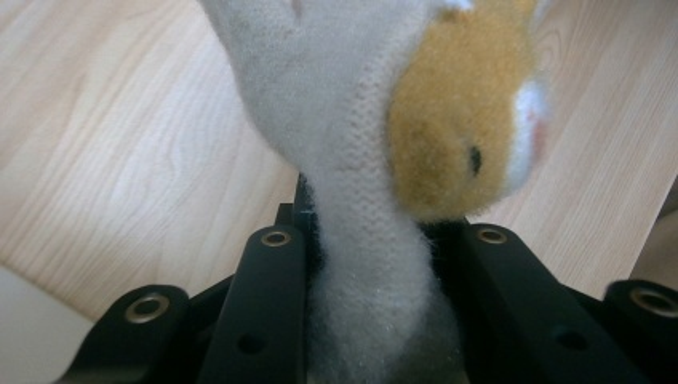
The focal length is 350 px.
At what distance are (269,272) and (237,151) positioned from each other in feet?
0.50

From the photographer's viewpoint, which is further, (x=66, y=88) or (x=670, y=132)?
(x=670, y=132)

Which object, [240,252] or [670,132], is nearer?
[240,252]

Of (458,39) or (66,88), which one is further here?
(66,88)

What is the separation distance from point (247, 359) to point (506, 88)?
0.201 feet

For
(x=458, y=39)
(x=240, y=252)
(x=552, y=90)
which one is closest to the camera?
(x=458, y=39)

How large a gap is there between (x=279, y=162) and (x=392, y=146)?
0.494ft

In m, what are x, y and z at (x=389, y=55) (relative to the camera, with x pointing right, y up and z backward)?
(0.009, 0.025, -0.062)

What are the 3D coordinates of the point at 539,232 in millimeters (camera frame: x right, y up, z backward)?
(127, -26, -215)

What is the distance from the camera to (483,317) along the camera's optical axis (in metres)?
0.06

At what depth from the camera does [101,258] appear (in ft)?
0.64

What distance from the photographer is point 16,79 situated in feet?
0.67

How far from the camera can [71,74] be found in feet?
0.68

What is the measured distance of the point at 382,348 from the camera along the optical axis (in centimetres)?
7.3

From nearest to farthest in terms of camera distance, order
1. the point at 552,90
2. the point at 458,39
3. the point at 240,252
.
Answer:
1. the point at 458,39
2. the point at 240,252
3. the point at 552,90

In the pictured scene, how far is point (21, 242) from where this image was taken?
0.19 m

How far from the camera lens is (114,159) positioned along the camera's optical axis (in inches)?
7.94

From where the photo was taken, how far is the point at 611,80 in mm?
233

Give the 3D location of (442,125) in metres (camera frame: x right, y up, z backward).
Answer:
(0.019, 0.012, -0.062)

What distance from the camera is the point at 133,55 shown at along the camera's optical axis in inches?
8.31

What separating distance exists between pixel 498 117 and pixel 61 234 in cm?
23.1

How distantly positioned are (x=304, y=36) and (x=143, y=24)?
19.5cm

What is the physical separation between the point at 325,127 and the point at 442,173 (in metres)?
0.02
